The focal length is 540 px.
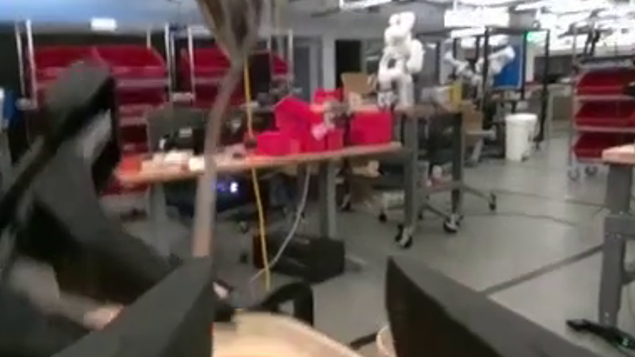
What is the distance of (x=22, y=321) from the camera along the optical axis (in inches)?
5.39

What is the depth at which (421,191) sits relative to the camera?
3710 mm

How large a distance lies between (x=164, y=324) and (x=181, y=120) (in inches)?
111.89

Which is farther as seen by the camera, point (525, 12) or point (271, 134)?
point (525, 12)

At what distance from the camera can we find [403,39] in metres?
3.346

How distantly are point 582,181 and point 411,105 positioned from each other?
2.755 metres

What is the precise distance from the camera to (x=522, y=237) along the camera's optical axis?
12.576 feet

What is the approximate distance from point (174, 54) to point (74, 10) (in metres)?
0.952

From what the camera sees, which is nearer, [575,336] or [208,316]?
[208,316]

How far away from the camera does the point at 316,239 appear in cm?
311.3

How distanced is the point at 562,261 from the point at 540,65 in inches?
109.32

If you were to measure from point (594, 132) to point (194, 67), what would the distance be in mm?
3119

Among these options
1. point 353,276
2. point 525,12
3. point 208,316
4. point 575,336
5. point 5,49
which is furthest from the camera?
point 525,12

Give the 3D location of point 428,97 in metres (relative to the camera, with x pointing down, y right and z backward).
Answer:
(-0.532, 0.713, -3.697)

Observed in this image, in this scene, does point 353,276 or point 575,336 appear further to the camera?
point 353,276

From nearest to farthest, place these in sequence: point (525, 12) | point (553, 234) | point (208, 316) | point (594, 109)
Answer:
1. point (208, 316)
2. point (553, 234)
3. point (594, 109)
4. point (525, 12)

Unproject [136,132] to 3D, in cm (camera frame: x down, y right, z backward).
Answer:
(-32.4, -128.4, -368.6)

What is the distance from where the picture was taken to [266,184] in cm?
389.5

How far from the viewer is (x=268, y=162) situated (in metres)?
2.668

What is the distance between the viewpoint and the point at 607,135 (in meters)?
4.204

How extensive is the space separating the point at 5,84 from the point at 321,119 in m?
2.278

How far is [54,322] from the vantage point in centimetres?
14.2

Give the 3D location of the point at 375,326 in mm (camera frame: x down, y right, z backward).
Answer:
(670, 250, -2489)
